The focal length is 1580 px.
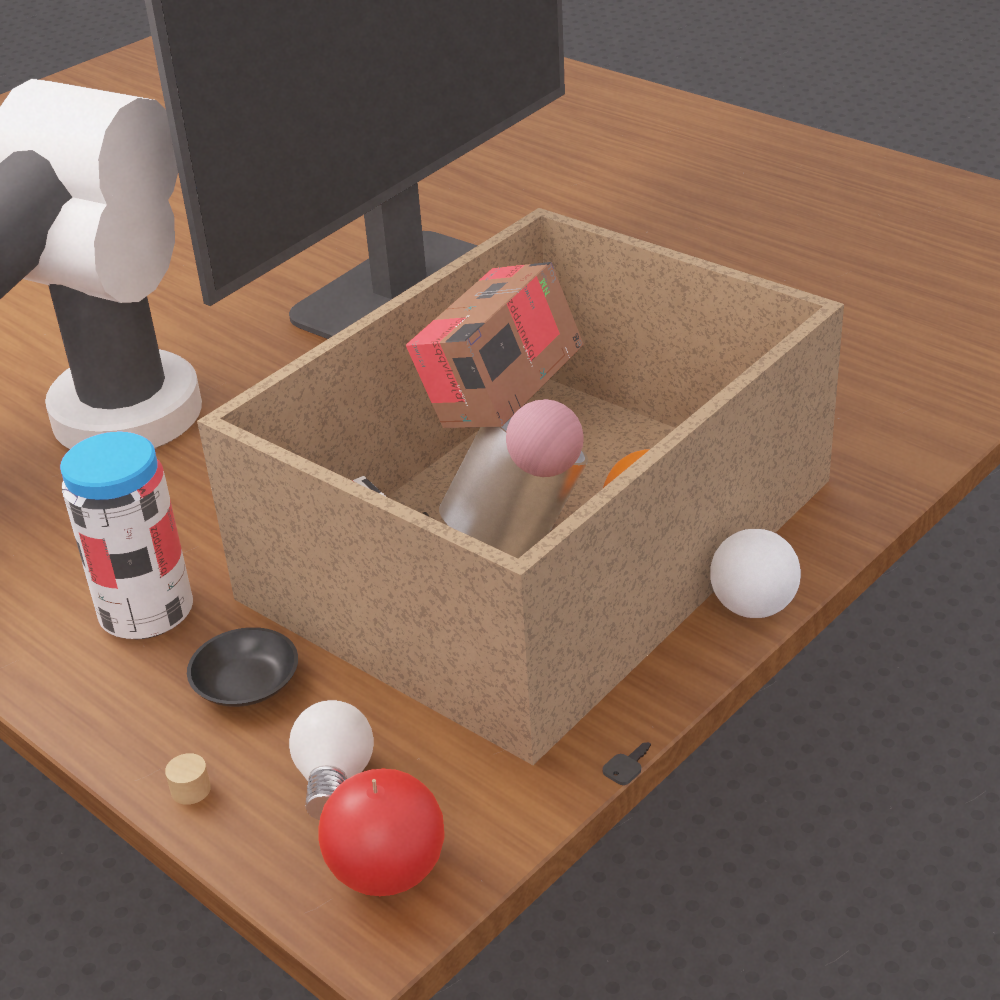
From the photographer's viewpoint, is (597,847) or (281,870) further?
(597,847)

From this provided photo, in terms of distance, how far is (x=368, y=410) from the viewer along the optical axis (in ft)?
4.179

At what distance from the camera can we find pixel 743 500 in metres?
1.202

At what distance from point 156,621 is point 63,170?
0.380m

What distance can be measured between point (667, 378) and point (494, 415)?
0.244 metres

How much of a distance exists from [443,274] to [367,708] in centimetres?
37.3

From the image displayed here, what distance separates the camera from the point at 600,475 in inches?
52.83

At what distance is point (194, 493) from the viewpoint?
136.0cm

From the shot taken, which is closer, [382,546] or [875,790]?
[382,546]

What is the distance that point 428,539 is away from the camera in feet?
3.371

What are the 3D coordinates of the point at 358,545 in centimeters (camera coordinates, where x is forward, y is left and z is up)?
(108.6, 9.7, -3.1)

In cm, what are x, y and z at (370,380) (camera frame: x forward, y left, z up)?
(126.2, 10.3, 9.5)

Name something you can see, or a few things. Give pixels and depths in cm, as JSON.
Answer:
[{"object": "monitor", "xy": [338, 127], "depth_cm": 142.5}, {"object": "ball", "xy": [544, 438], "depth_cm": 112.8}]

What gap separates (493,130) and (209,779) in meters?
0.798

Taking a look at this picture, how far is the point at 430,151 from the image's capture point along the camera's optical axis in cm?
154.2

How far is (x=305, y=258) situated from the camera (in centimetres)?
168.9

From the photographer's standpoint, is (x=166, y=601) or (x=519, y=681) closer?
(x=519, y=681)

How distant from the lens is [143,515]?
1144 millimetres
